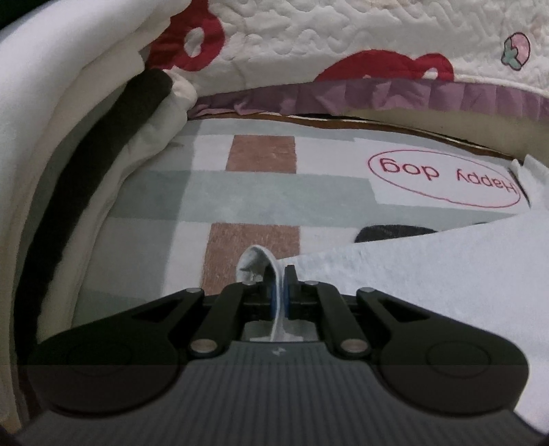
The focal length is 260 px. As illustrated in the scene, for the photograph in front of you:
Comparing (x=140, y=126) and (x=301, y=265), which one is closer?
(x=301, y=265)

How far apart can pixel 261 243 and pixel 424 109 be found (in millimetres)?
274

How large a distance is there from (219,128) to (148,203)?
125 millimetres

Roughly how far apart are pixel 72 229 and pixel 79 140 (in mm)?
59

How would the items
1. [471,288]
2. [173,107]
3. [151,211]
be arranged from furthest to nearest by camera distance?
[173,107], [151,211], [471,288]

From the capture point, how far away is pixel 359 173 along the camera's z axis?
236mm

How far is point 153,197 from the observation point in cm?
20.4

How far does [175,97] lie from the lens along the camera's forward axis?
0.240 metres

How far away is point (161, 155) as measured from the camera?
24.2 centimetres

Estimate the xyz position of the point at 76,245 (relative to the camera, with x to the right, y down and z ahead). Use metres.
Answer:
(-0.134, 0.019, 0.134)

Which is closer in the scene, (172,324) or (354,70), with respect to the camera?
(172,324)

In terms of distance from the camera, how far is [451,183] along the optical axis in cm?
23.9

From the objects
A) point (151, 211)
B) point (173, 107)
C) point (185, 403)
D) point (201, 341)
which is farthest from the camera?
point (173, 107)

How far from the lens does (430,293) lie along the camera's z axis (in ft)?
0.467

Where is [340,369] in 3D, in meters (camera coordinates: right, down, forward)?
(0.016, 0.036, 0.052)

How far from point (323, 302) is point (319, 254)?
0.241ft

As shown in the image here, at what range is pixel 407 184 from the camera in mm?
230

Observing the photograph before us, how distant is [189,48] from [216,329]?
0.302 metres

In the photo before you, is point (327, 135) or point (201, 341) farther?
point (327, 135)

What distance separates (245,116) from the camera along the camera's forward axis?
0.295m

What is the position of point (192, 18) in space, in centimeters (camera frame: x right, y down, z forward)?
(-9.4, -22.7, 21.7)

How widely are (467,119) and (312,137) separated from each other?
0.795ft

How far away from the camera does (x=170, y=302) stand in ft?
0.279
